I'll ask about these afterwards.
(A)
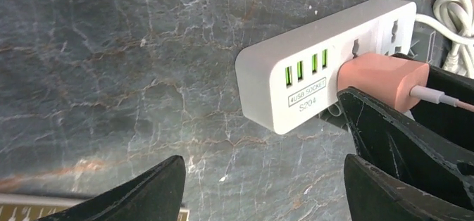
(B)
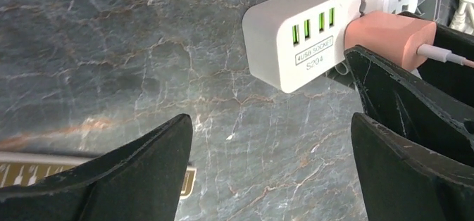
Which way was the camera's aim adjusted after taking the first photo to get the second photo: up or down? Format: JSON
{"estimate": "down"}
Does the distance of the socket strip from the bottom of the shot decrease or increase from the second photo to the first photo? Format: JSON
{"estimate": "decrease"}
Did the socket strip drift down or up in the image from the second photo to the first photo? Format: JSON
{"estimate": "down"}
